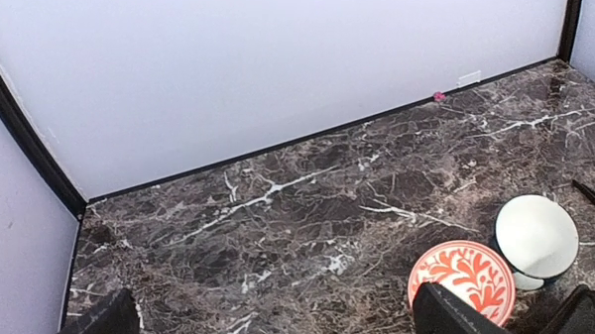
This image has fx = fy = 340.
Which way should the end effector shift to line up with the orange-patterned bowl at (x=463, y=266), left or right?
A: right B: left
A: right
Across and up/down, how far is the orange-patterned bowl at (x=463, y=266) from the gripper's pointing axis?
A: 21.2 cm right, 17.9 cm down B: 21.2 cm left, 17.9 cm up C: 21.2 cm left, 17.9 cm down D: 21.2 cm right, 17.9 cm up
A: 21.2 cm right, 17.9 cm down
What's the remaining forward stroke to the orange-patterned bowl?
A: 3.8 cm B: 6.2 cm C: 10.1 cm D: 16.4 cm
D: 16.4 cm
